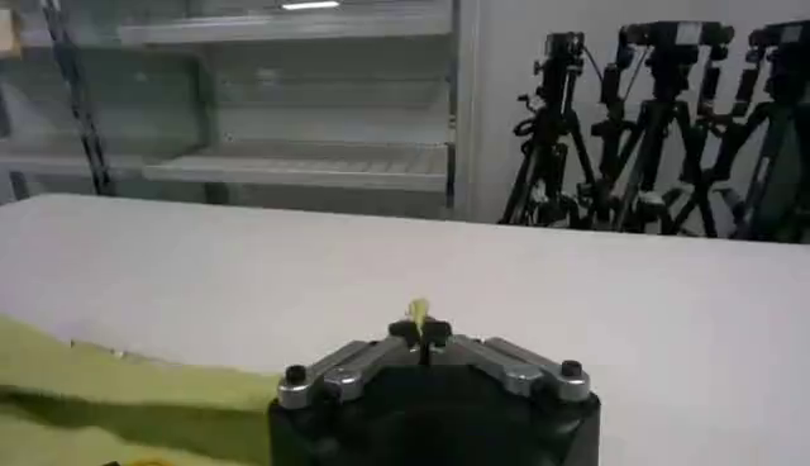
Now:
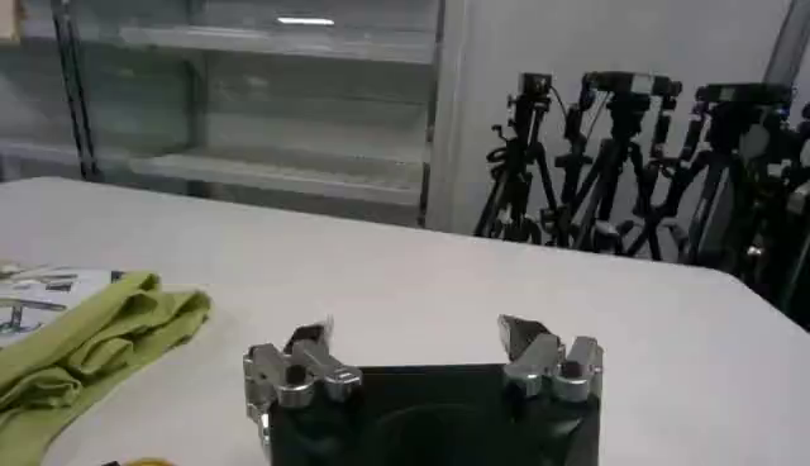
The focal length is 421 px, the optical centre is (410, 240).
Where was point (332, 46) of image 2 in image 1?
[341, 25]
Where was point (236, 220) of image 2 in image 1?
[250, 228]
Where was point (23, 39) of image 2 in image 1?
[23, 50]
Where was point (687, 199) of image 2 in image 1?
[743, 159]
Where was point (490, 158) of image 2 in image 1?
[517, 132]
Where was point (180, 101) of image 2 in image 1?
[188, 101]
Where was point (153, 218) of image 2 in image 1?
[162, 232]
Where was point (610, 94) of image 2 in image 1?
[650, 48]
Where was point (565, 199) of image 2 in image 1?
[604, 170]
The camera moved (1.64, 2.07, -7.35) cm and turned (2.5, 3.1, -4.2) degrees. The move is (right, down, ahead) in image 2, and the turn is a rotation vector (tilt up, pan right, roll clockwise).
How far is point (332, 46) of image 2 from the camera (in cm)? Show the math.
Same point in image 1: (341, 25)
Lens distortion: small
With the camera's turn undone = (341, 25) rotated by (-2.5, -3.1, 4.2) degrees = (334, 41)
Disparity in y = 41 - 46 = -5 px, too small to triangulate
Depth ≈ 104.8 cm
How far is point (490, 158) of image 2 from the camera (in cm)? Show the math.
Same point in image 1: (517, 132)
Lens distortion: small
With the camera's turn undone = (517, 132) rotated by (-2.5, -3.1, 4.2) degrees = (499, 160)
Disparity in x = 499 - 490 = 9 px, too small to triangulate
Depth ≈ 133.3 cm
